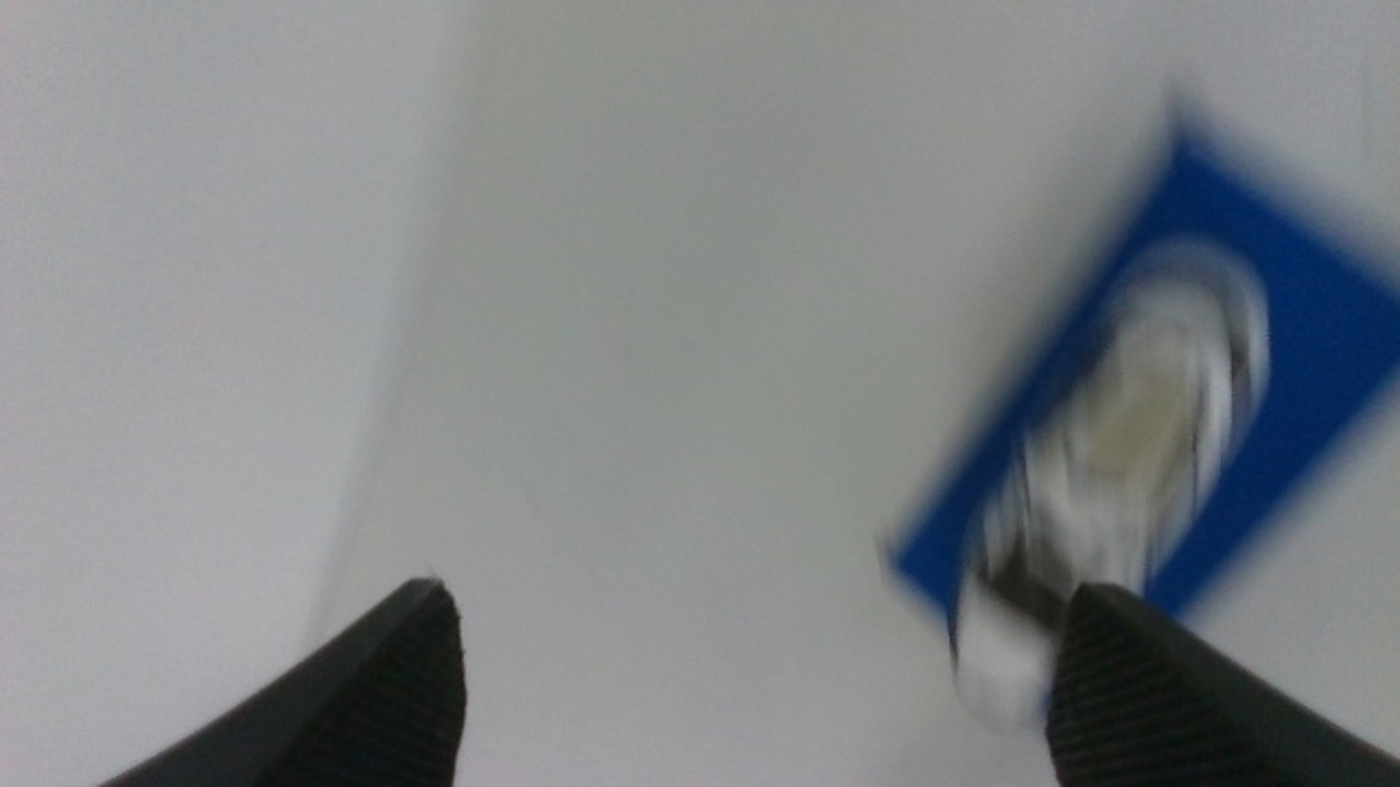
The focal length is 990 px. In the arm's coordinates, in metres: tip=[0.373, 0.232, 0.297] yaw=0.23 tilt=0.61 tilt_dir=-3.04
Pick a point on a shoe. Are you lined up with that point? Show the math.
Shoe: pixel (1127, 438)
Spot straight below the gripper: (1148, 339)
Error right in the image ≈ -0.001 m
Error up in the image ≈ -0.027 m
Image right, in the arm's axes = (cos(yaw), sin(yaw)) = (cos(0.23), sin(0.23)) = (0.974, 0.228)
Image up, in the arm's axes = (-sin(yaw), cos(yaw)) = (-0.228, 0.974)
Move = error right · image right + error up · image up = -0.001 · (0.974, 0.228) + (-0.027) · (-0.228, 0.974) = (0.005, -0.027) m
Goal = tip + move = (0.373, 0.232) + (0.005, -0.027) = (0.378, 0.205) m
Length of the move = √(0.005² + (-0.027)²) = 0.027 m
Lined up (within 0.02 m)? 0.027 ≥ 0.02, so no
